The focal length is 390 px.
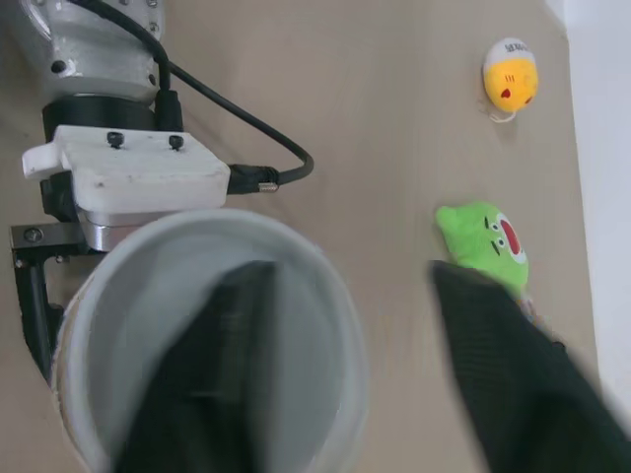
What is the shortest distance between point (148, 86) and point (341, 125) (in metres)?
0.181

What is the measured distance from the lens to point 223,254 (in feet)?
0.329

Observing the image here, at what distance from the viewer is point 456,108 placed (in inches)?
17.51

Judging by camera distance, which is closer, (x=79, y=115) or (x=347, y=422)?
(x=347, y=422)

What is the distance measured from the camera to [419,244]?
362mm

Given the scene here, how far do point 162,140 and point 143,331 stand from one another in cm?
8.6

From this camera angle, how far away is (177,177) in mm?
127

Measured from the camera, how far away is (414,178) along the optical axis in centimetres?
37.6

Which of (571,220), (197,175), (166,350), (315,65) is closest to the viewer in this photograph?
(166,350)

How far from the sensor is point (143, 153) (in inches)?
5.26

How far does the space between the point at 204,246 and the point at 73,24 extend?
5.12 inches

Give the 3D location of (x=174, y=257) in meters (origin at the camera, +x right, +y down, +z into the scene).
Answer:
(-0.035, 0.005, 0.095)

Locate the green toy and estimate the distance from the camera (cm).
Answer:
[486, 242], 35.6 cm

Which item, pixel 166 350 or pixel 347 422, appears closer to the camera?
pixel 166 350

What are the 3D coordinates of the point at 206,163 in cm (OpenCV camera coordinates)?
(-4.0, -2.7, 14.1)

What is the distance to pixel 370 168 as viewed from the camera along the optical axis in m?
0.343

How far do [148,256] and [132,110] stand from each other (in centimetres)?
11.9

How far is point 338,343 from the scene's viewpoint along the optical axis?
107 millimetres
